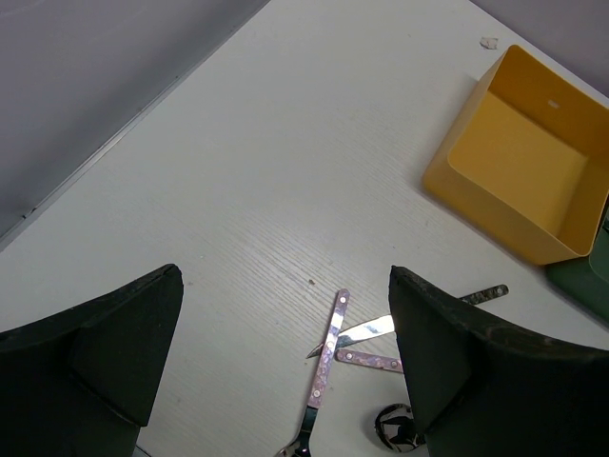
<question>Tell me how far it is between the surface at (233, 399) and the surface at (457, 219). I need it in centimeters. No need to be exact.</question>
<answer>31 centimeters</answer>
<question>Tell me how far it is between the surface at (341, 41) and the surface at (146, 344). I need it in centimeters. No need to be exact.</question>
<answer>48 centimeters</answer>
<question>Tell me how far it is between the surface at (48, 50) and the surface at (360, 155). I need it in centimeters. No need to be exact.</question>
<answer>32 centimeters</answer>
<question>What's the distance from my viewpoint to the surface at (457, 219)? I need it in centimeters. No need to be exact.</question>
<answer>44 centimeters</answer>
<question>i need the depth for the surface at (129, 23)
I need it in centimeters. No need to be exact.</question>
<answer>36 centimeters</answer>
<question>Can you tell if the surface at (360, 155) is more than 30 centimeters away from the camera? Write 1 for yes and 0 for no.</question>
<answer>1</answer>
